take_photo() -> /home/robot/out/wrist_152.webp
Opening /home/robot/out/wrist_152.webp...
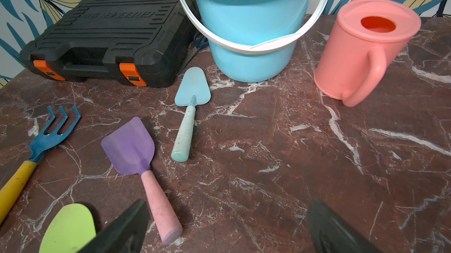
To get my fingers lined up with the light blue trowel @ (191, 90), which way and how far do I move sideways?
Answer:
Close to 7.5cm to the left.
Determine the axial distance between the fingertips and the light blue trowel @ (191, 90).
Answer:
Something like 26.2cm.
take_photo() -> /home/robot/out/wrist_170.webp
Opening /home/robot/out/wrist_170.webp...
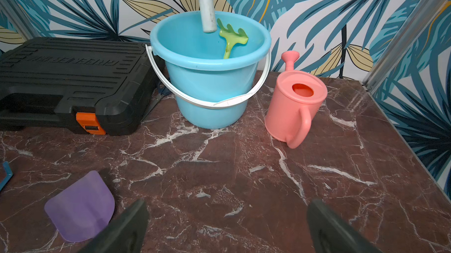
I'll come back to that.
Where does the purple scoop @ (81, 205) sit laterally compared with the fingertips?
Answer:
I'd say 23.1cm to the left.
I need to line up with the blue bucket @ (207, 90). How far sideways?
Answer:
Roughly 3.6cm to the left.
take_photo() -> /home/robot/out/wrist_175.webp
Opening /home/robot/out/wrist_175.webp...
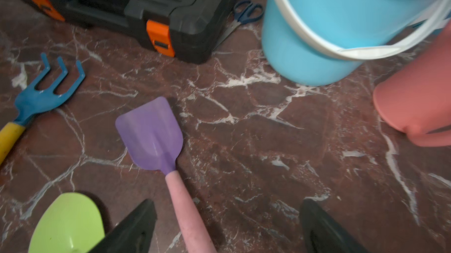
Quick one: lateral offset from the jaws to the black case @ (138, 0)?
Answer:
Close to 13.5cm to the left.
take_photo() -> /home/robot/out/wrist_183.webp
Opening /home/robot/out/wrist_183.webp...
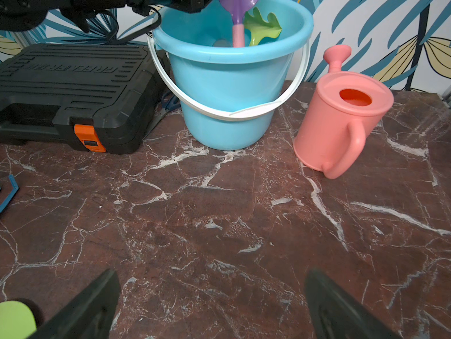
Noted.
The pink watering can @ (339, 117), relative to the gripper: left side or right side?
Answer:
I'd say right.
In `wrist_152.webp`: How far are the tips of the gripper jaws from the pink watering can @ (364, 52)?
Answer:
About 26.1cm.
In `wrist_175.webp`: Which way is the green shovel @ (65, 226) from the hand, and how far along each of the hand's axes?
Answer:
The green shovel @ (65, 226) is 18.6cm to the left, 10.6cm down and 5.2cm forward.
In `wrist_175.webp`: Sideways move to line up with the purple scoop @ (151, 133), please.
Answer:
Should be 11.0cm to the left.
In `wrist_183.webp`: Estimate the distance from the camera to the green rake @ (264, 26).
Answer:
The depth is 32.2cm.
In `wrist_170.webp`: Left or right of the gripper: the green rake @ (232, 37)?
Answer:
For the green rake @ (232, 37), it's right.
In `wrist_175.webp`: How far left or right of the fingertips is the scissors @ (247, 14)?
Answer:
Probably 4.0cm to the right.
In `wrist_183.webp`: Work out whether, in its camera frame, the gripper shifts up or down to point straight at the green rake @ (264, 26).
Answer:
It has to go up to point at the green rake @ (264, 26).
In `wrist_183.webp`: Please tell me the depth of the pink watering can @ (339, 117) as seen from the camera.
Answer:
Approximately 25.9cm.
